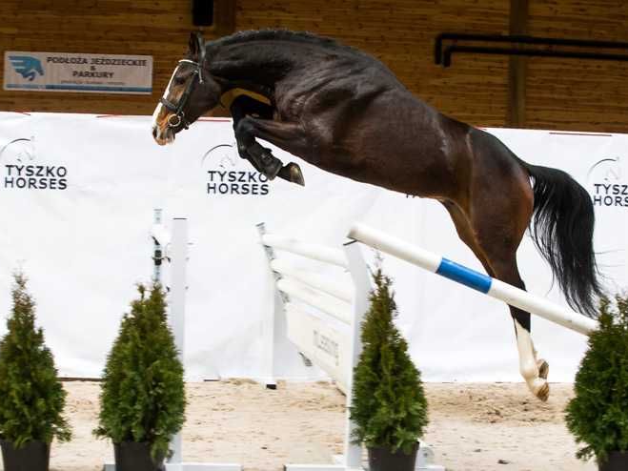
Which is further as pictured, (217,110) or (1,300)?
(217,110)

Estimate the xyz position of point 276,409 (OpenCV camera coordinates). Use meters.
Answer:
(-0.21, 0.99, 11.14)

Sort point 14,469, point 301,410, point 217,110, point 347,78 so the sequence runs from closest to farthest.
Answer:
1. point 14,469
2. point 347,78
3. point 301,410
4. point 217,110

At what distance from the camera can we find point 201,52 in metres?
9.02

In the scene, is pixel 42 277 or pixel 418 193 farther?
pixel 42 277

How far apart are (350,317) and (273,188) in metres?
4.73

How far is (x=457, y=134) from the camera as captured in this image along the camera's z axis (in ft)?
31.3

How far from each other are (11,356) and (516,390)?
598cm

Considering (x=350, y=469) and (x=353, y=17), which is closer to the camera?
(x=350, y=469)

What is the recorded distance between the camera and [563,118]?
23.2 m

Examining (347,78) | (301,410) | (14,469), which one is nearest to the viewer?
(14,469)

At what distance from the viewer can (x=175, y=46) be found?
21721 mm

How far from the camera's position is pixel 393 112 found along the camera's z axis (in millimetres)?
9132

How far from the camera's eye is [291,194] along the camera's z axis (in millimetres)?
12703

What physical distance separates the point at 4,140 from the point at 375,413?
5.64m

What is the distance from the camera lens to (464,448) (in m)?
9.47

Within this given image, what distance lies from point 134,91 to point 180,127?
12.8m

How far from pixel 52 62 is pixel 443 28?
4524 mm

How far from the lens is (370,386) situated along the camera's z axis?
24.2 feet

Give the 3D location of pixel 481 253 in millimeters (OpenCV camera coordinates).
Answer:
(862, 91, 10022)

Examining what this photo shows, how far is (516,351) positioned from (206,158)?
249 cm

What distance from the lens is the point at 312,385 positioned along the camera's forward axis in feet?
41.6

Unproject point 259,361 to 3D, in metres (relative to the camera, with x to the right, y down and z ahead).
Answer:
(-0.35, 0.81, 12.59)
